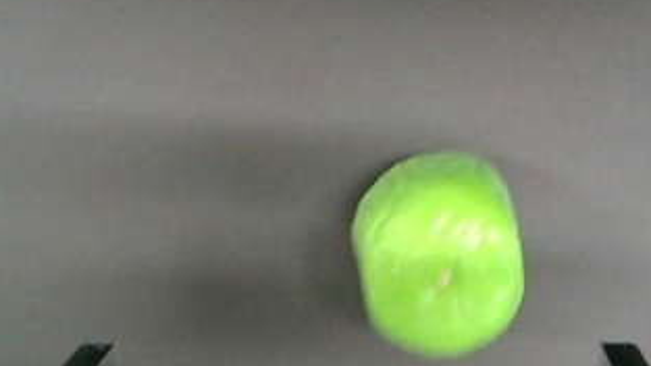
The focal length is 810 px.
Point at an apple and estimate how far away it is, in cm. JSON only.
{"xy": [435, 254], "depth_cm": 28.2}
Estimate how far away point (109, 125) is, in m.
0.353
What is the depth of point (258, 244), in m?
0.356
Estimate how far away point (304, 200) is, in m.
0.354
